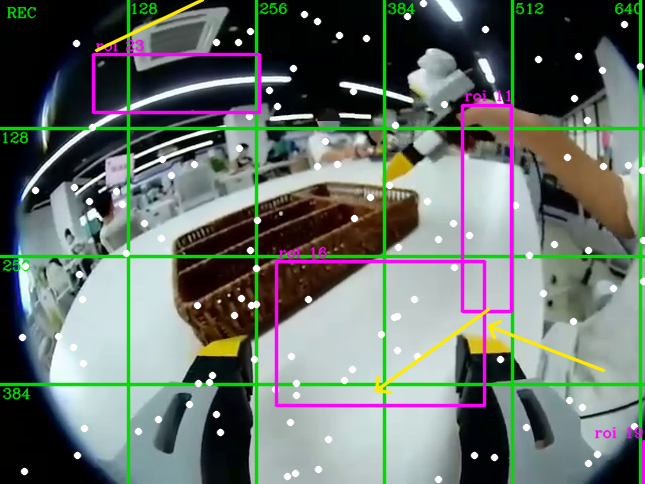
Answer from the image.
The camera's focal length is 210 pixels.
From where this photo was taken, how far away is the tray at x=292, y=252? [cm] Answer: 18
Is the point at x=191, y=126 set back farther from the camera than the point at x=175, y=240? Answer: yes
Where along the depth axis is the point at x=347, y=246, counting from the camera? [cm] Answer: 23
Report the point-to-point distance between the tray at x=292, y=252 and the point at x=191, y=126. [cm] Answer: 496
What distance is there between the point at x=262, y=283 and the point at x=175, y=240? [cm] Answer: 25
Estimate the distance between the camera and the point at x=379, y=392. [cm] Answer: 11
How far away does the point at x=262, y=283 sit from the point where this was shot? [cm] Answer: 17
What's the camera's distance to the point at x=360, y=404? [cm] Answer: 11
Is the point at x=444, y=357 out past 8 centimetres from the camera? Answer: yes
